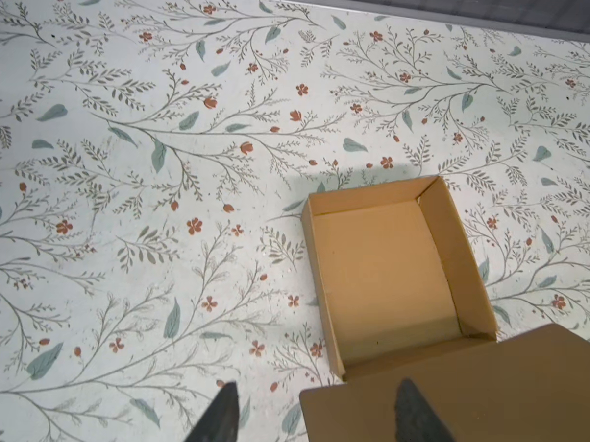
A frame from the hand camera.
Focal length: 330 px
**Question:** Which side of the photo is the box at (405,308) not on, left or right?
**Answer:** left

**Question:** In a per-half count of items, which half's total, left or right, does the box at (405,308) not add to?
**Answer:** left

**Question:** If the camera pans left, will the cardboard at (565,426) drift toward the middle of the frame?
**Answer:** no

